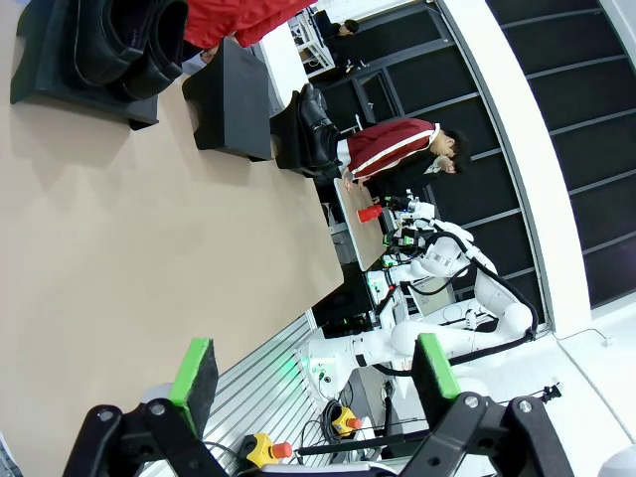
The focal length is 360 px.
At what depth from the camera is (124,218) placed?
0.452 m

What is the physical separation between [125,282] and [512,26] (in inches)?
187.64

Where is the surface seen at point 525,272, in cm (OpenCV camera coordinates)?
(262.1, 36.4, 401.2)

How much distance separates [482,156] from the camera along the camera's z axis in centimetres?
407.1

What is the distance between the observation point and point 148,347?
42.6 cm

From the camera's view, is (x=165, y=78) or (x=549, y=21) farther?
(x=549, y=21)

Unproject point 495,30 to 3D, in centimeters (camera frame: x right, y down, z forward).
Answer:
(218.1, -261.0, 348.1)

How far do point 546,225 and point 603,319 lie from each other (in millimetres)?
1438

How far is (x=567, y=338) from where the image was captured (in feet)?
11.212

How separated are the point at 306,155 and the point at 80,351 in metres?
0.866

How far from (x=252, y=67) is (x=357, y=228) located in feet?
5.518

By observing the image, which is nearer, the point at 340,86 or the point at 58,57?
the point at 58,57

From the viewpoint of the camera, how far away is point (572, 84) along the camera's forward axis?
10.515 feet

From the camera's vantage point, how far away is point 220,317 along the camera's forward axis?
593 mm

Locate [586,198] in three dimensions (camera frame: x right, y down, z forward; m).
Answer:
(3.173, -0.536, 3.380)

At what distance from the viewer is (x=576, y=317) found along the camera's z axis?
3542mm

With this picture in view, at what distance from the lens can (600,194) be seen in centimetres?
330.0

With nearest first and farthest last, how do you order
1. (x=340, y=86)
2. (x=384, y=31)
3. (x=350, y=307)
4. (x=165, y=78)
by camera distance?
(x=165, y=78) → (x=350, y=307) → (x=384, y=31) → (x=340, y=86)

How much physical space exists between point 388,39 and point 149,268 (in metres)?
4.951

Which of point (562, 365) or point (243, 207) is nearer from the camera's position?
point (243, 207)

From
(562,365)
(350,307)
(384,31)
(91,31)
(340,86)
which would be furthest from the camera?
(340,86)

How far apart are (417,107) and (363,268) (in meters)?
3.068

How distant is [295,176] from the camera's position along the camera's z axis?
1.149m
